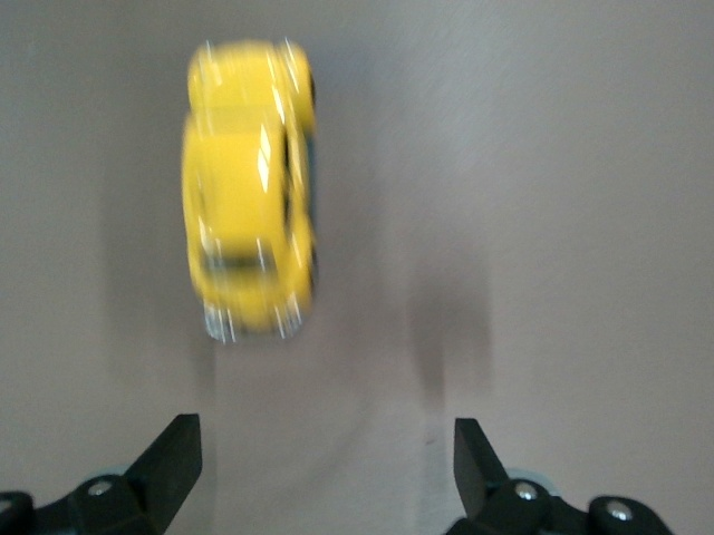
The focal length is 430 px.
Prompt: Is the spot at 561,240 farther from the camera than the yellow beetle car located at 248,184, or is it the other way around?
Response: the spot at 561,240

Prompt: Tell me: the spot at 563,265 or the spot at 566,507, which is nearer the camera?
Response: the spot at 566,507

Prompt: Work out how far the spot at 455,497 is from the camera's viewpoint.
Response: around 0.169 m

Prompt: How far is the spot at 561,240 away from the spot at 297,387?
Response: around 0.121 m

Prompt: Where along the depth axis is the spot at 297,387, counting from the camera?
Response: around 0.173 m

